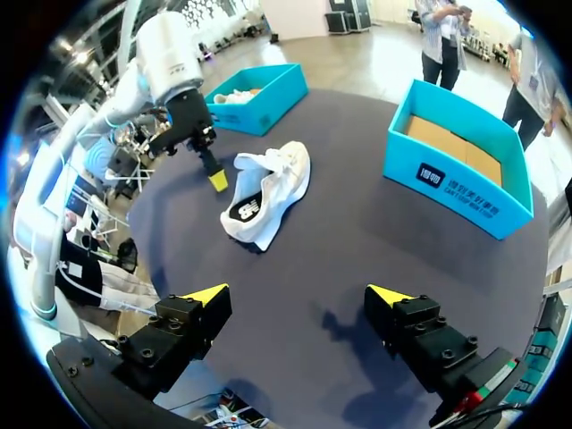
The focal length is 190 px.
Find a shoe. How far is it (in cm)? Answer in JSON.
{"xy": [273, 179], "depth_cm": 36.4}
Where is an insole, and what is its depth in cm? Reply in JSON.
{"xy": [245, 210], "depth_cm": 38.3}
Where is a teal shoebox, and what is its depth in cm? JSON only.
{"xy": [282, 85], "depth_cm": 52.7}
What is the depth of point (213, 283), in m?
0.421
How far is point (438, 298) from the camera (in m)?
0.274
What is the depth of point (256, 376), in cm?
30.2
